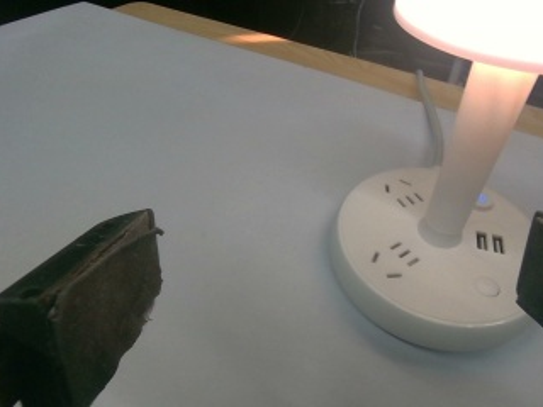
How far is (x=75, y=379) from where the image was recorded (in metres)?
0.062

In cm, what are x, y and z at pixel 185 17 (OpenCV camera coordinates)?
(-12.3, -26.9, 54.1)

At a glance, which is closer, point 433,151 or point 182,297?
point 182,297

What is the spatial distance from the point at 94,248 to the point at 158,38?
0.470m

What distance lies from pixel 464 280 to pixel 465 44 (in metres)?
0.114

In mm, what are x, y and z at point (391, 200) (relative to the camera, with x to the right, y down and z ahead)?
(72, -2, 217)

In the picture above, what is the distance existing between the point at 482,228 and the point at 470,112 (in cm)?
8.8

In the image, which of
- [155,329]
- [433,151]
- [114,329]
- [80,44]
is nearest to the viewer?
[114,329]

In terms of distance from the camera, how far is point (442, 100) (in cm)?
36.3

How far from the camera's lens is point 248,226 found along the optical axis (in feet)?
0.810

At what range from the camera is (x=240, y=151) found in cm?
30.5

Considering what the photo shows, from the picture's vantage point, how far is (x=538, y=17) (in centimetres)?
10.7

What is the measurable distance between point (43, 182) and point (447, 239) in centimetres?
28.1

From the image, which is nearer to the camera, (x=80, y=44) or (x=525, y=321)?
(x=525, y=321)

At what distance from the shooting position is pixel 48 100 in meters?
0.370

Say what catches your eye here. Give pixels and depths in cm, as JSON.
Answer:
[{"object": "glowing shade", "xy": [535, 29], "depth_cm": 10.7}, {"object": "stem", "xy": [475, 136], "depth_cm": 14.4}]

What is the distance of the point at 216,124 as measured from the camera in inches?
13.14

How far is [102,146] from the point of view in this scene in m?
0.315
